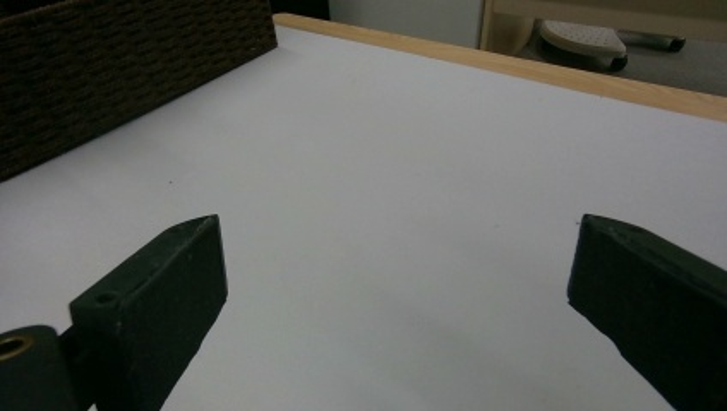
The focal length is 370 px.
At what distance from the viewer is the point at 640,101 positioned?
0.386 meters

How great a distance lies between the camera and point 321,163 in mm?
334

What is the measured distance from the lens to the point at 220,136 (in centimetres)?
38.5

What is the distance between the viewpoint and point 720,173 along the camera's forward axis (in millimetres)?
278

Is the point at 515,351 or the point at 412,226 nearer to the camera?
the point at 515,351

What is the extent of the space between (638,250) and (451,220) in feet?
0.666

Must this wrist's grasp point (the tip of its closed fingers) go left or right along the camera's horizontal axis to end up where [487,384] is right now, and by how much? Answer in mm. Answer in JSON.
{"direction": "right", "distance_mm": 54}

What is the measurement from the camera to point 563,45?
5.191 ft

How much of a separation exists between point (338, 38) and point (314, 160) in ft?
1.063

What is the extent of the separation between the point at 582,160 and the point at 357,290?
215 millimetres

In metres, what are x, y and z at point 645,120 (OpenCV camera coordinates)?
(0.256, -0.077, 0.335)

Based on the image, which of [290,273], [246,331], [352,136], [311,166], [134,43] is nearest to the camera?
[246,331]

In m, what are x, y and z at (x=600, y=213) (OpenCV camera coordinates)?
(0.168, 0.006, 0.261)

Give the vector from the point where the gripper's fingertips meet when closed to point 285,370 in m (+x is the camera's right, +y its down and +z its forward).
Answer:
(-0.051, 0.084, 0.091)

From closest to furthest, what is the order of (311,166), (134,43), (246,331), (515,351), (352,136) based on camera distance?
(515,351)
(246,331)
(311,166)
(352,136)
(134,43)

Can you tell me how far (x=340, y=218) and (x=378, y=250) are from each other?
4.4cm

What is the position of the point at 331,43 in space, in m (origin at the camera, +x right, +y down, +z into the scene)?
(-0.045, -0.234, 0.537)

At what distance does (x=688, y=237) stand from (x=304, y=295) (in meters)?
0.251

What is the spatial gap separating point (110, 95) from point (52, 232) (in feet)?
0.552

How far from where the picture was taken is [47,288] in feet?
0.856

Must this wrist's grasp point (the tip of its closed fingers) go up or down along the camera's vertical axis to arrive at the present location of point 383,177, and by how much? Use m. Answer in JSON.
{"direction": "up", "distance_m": 0.030}

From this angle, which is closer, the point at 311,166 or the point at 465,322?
the point at 465,322

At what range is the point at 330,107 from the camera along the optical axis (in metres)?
0.406

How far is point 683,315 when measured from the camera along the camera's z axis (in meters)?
0.060

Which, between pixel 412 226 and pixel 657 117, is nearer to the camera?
pixel 412 226

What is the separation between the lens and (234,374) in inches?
8.05

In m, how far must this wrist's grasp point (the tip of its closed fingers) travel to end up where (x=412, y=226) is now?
0.160
